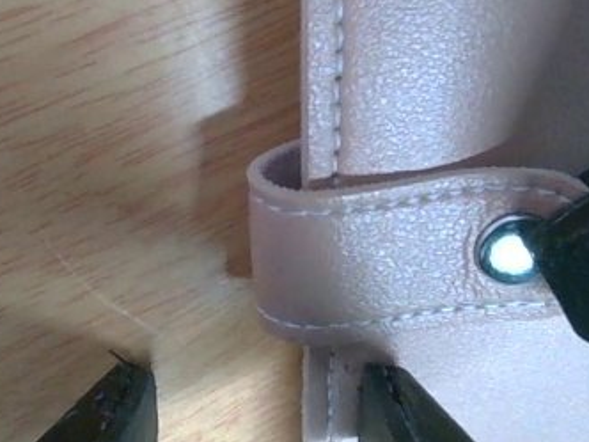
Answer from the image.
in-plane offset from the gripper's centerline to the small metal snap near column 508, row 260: right 3.0 cm / up 2.5 cm
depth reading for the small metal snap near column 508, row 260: 8.3 cm
